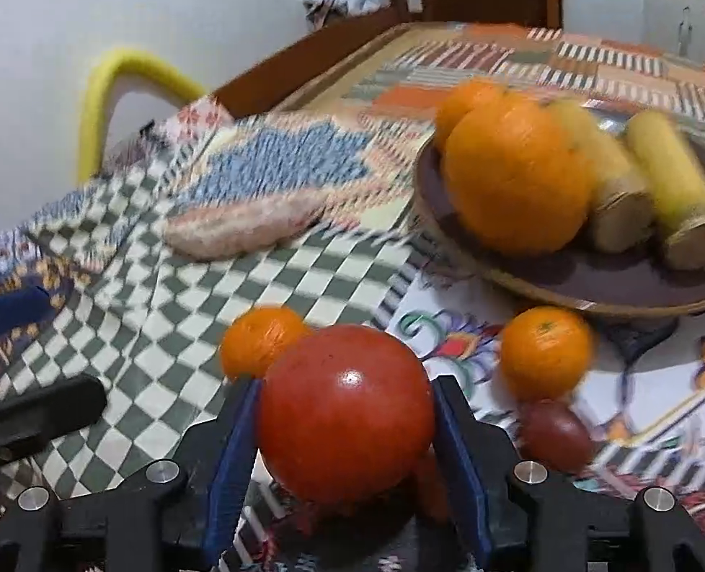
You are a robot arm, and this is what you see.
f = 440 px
What's the camera's distance to the surface at column 134, row 238? No need to be exact.
Answer:
It's about 0.27 meters away.
For the surface at column 519, row 403 and the surface at column 189, row 451, whose distance to the camera is larger?
Answer:
The surface at column 519, row 403 is farther.
I'm trying to figure out if the surface at column 52, row 141 or the surface at column 203, row 73 is closer to the camera. Which?
Answer:
The surface at column 52, row 141 sits closer.
Can you tell how far the surface at column 41, row 352 is from the camera? No need to be exact.
Answer:
About 0.21 meters from the camera.
So is the surface at column 37, row 224 further from the camera than 0.23 meters, would you say? (Y/N)
Answer:
Y.
